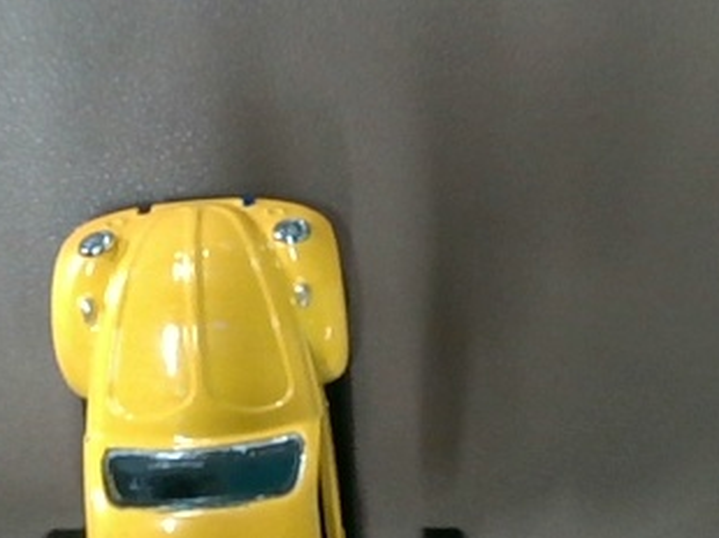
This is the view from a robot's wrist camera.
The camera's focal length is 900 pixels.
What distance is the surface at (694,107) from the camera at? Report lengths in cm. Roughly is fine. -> 16 cm.
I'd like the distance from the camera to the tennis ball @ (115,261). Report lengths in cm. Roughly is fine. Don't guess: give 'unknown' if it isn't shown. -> unknown
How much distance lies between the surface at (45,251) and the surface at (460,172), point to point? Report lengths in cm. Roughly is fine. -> 7 cm.
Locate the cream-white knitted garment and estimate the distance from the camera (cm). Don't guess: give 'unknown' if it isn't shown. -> unknown
